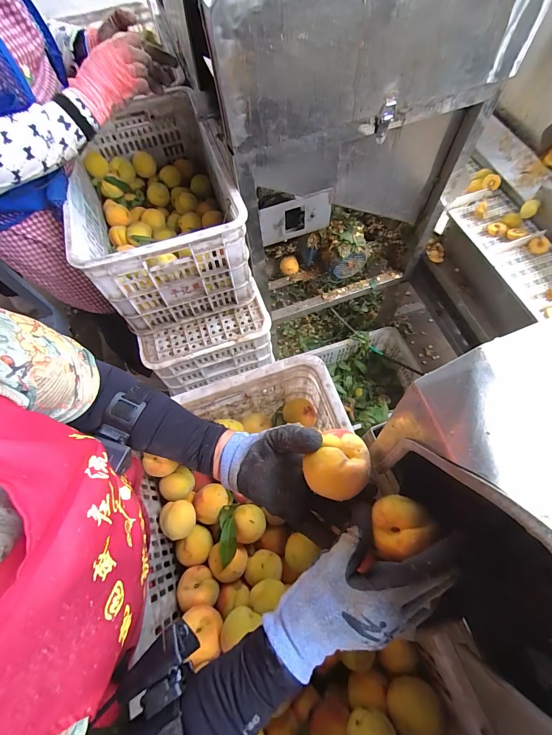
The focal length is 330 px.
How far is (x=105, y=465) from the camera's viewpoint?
288 millimetres

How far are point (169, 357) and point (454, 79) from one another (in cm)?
86.7

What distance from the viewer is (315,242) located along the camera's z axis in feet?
3.841

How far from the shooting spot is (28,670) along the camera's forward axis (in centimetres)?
18.6

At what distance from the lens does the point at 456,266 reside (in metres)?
1.163

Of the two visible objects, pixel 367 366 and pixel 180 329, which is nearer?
pixel 180 329

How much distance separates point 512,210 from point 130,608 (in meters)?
1.684

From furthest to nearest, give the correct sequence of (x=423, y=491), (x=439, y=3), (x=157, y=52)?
1. (x=157, y=52)
2. (x=439, y=3)
3. (x=423, y=491)

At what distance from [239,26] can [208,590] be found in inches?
33.62

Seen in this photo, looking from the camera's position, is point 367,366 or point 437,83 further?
point 367,366

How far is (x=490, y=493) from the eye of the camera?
17.1cm

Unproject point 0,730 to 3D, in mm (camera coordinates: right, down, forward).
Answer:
(-142, 188, 168)

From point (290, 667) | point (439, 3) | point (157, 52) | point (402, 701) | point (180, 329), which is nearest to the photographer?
point (290, 667)

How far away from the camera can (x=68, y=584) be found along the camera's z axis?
218 millimetres

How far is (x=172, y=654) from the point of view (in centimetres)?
28.2

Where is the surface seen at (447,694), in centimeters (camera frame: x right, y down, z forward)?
(20.9, 39.9, 39.7)

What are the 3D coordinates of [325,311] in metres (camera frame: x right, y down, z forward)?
(0.263, -0.302, 1.745)

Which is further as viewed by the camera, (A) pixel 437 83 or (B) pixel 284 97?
(A) pixel 437 83

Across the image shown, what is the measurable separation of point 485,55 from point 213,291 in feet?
2.387

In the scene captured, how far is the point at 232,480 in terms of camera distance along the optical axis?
0.367 metres

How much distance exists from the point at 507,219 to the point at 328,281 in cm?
84.6

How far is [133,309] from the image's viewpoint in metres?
0.781

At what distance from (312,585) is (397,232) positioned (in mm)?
1292
